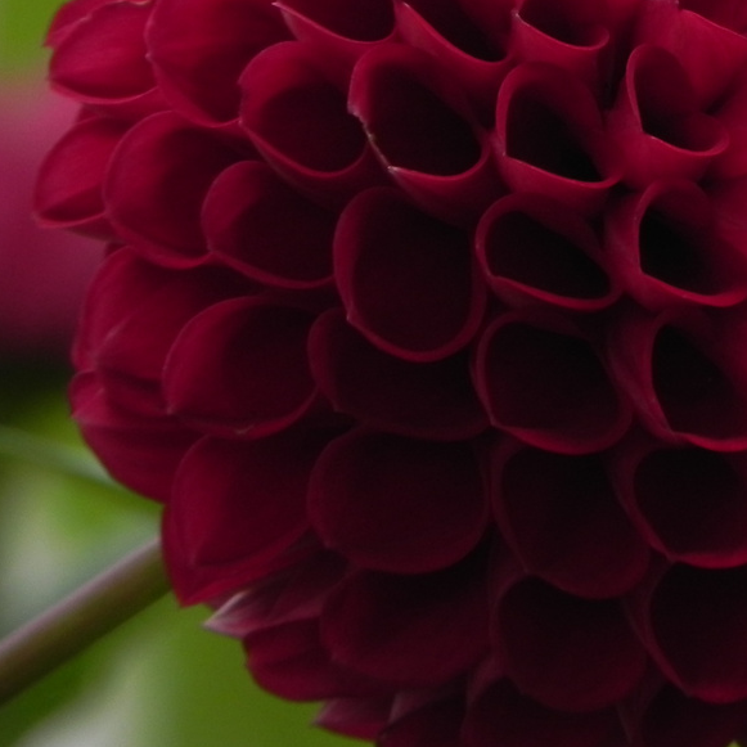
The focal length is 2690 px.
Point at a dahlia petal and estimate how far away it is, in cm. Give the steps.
Location: (237, 509)
Edges: (175, 589), (302, 427)
Span in the image = √((302 − 175)² + (589 − 427)²) = 206 px
Real span ≈ 1.1 cm
Distance = focal length × real span ÷ span in the image = 2690 × 1.1 ÷ 206 = 14.4 cm
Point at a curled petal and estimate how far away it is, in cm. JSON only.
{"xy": [392, 386], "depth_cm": 13.9}
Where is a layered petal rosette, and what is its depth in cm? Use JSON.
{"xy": [548, 252], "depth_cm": 14.4}
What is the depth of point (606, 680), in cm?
14.1
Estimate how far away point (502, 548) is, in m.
0.142
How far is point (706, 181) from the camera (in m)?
0.144
